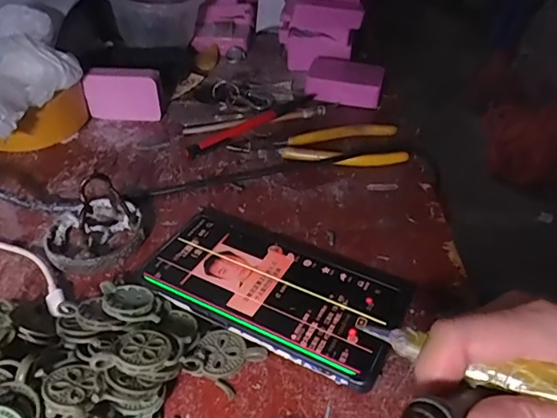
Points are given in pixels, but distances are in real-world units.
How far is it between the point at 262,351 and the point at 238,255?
0.236ft

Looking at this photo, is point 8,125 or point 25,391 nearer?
point 25,391

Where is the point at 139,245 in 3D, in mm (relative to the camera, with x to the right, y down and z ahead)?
(-99, 26, 346)

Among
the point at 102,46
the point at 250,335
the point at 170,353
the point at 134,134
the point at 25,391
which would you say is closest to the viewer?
the point at 25,391

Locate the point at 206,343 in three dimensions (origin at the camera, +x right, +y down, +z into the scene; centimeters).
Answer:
(-4.1, 7.7, 28.2)

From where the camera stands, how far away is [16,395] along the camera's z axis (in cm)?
23.1

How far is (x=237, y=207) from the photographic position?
1.246 ft

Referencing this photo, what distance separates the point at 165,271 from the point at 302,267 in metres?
0.089

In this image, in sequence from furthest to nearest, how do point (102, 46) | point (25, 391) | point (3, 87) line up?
point (102, 46)
point (3, 87)
point (25, 391)

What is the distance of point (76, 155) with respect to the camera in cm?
43.4

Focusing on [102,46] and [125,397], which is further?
[102,46]

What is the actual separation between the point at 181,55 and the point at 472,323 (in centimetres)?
44.0

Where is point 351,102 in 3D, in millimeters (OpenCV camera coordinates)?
(74, -107, 493)

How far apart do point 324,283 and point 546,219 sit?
1.504 meters

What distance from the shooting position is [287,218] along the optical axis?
37.1 centimetres

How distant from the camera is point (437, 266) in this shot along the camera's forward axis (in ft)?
1.110

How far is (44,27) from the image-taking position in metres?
0.435

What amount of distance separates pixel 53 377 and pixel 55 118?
0.281 meters

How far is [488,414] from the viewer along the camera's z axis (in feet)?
0.626

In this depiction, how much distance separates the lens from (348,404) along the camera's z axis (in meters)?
0.260

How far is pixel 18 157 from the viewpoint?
42.9 centimetres

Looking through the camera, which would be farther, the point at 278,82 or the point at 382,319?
the point at 278,82

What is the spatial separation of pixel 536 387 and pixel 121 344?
196mm
